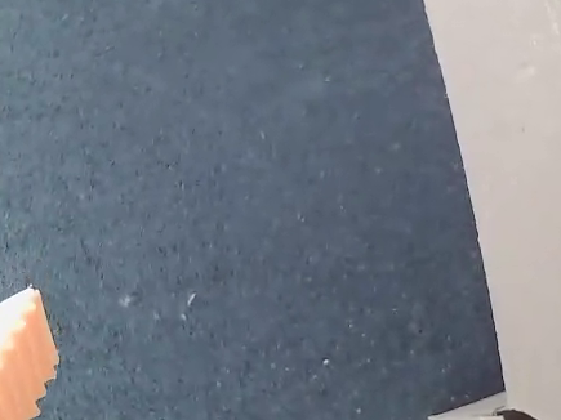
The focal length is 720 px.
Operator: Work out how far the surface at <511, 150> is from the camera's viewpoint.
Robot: Roughly 160 mm from the viewpoint.
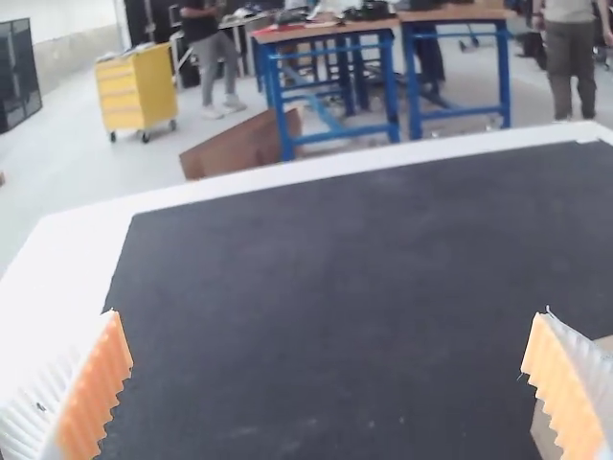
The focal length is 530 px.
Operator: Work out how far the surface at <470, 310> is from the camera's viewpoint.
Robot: Roughly 551 mm from the viewpoint.
